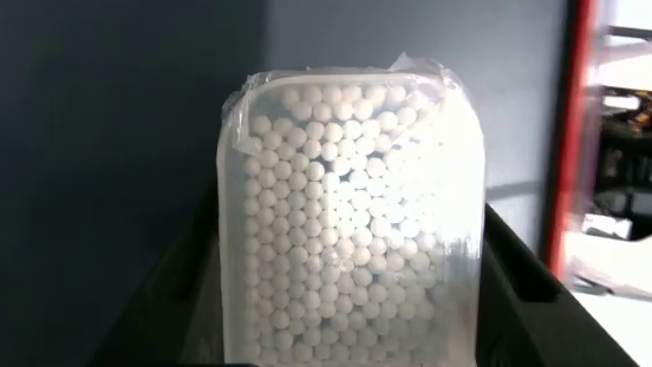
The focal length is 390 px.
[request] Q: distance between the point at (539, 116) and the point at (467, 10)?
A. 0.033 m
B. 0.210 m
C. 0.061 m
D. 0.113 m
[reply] C
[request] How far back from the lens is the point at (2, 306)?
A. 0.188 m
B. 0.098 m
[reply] A
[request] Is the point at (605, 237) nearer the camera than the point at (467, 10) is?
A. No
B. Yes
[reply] A
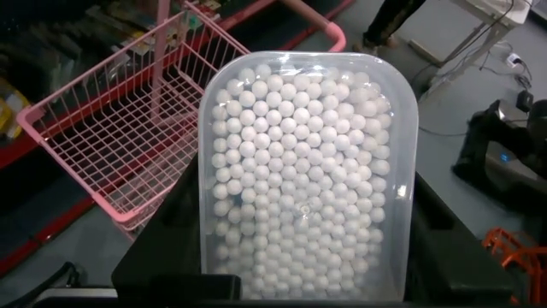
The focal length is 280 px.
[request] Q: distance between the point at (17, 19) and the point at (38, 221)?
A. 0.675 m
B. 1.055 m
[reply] A
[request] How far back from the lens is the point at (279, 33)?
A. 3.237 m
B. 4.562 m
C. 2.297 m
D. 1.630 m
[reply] D
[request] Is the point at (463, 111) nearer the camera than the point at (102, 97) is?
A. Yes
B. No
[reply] B
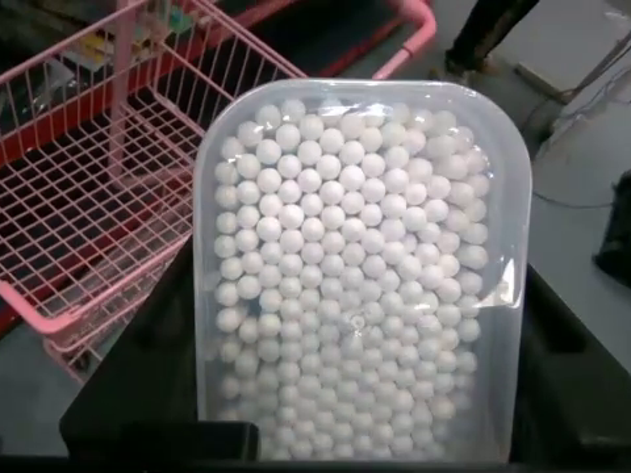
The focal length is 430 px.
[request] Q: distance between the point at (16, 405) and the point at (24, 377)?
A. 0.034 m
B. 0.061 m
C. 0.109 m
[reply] B
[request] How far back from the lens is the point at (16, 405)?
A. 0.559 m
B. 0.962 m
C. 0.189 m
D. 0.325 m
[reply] B
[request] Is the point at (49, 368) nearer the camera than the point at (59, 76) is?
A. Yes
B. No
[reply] B
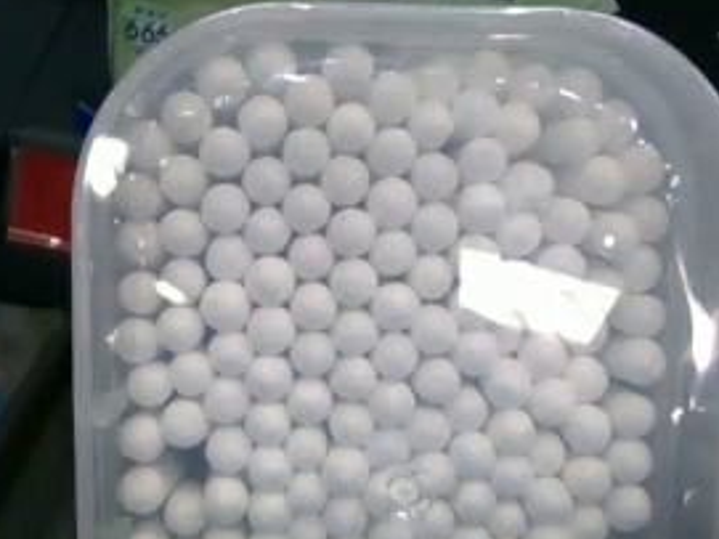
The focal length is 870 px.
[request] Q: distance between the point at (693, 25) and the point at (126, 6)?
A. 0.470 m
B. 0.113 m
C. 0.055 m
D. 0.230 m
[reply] A
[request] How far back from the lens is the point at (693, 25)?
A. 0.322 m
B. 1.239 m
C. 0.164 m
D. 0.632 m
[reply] D
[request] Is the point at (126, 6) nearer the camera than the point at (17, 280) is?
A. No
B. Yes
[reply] B
